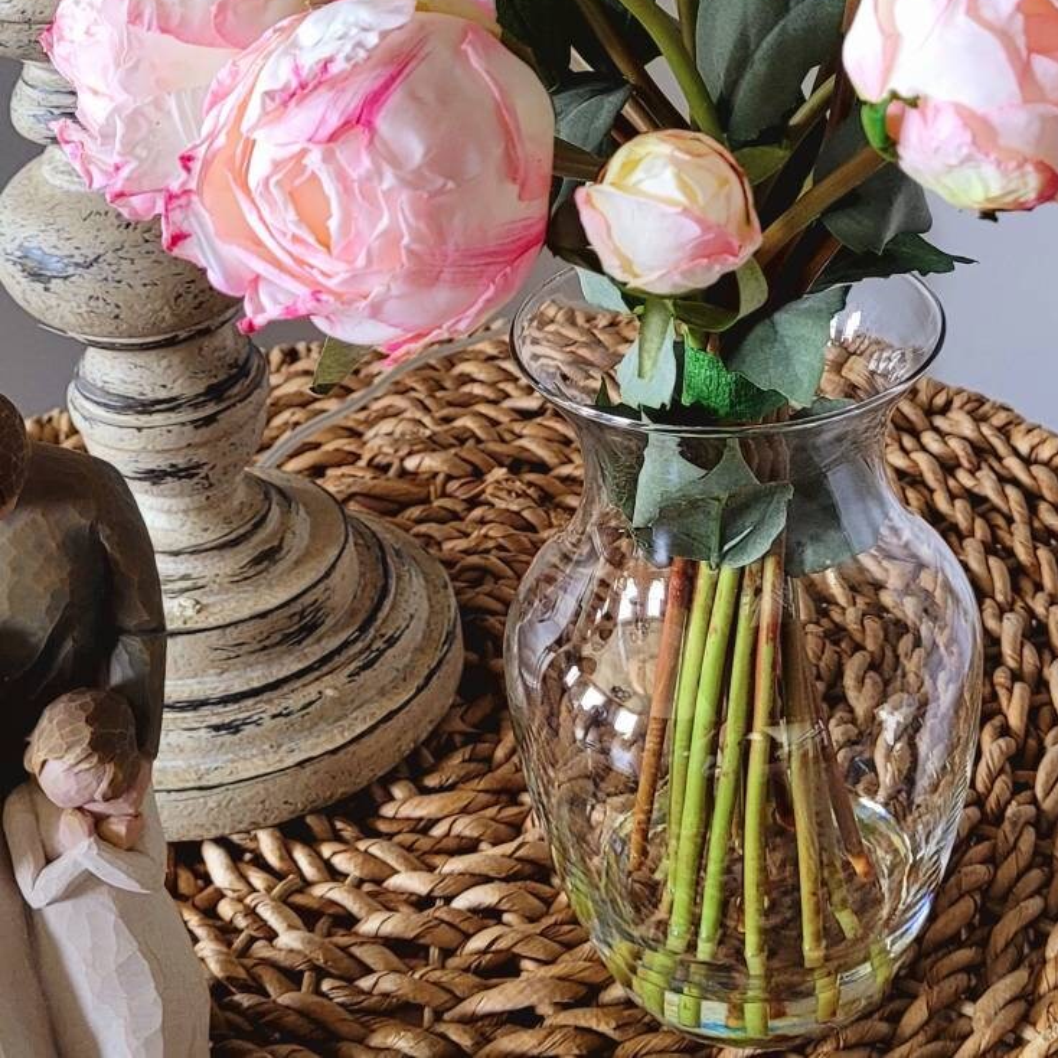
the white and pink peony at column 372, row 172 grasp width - 81 mm
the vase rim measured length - 113 mm
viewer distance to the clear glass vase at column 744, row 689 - 757 mm
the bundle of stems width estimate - 57 mm
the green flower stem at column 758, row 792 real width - 6 mm
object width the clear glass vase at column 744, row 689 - 129 mm
